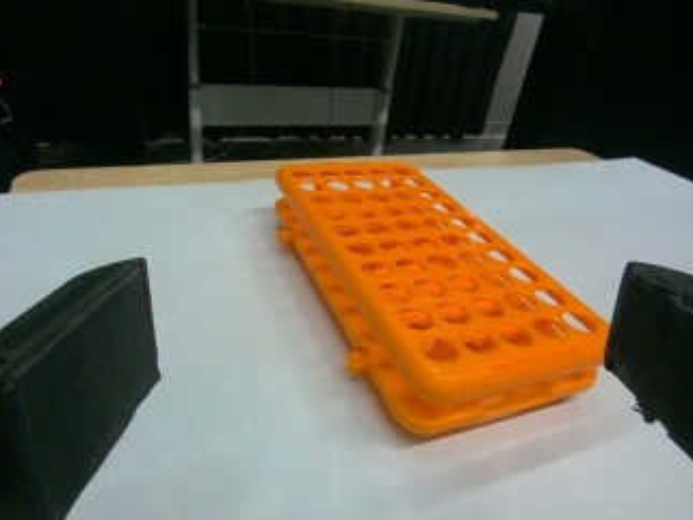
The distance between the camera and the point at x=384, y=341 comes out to 0.228 metres.
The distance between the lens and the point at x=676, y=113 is 1.123 metres.
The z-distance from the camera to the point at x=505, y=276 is 0.284 metres.
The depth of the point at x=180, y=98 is 2.026 metres.
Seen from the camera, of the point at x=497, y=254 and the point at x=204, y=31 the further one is the point at x=204, y=31.
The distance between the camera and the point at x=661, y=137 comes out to 1.161 metres.
